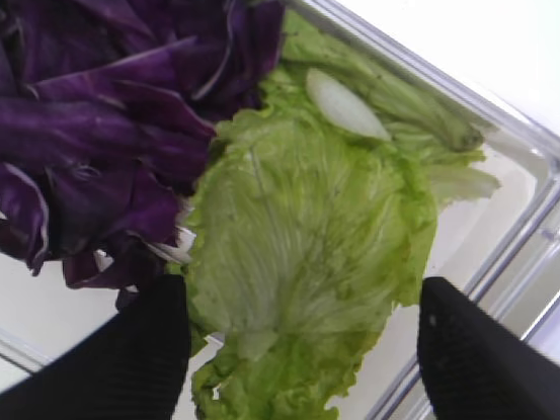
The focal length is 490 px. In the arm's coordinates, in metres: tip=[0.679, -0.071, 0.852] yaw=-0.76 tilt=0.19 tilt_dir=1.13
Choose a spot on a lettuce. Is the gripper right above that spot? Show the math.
Lettuce: at (307, 255)
Where the gripper would land: (309, 261)
Offset right in the picture: about -0.001 m
Offset up in the picture: about 0.002 m
Picture right, in the arm's axes = (cos(yaw), sin(yaw)) = (cos(-0.76), sin(-0.76)) = (0.725, -0.689)
Picture up, in the arm's axes = (-sin(yaw), cos(yaw)) = (0.689, 0.725)
Move = offset right * picture right + offset up * picture up = -0.001 * (0.725, -0.689) + 0.002 * (0.689, 0.725) = (0.001, 0.002) m
Target = tip + move = (0.679, -0.071) + (0.001, 0.002) = (0.680, -0.069) m
Distance to move = sqrt(0.001^2 + 0.002^2) = 0.002 m
Lined up (within 0.02 m)? 0.002 < 0.02, so yes
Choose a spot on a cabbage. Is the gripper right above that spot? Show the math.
Cabbage: at (90, 102)
Where the gripper would land: (309, 261)
Offset right in the picture: about -0.066 m
Offset up in the picture: about 0.048 m
Picture right, in the arm's axes = (cos(yaw), sin(yaw)) = (cos(-0.76), sin(-0.76)) = (0.725, -0.689)
Picture up, in the arm's axes = (-sin(yaw), cos(yaw)) = (0.689, 0.725)
Move = offset right * picture right + offset up * picture up = -0.066 * (0.725, -0.689) + 0.048 * (0.689, 0.725) = (-0.015, 0.080) m
Target = tip + move = (0.679, -0.071) + (-0.015, 0.080) = (0.664, 0.009) m
Distance to move = sqrt((-0.015)^2 + 0.080^2) = 0.081 m
Lined up (within 0.02 m)? 0.081 >= 0.02, so no
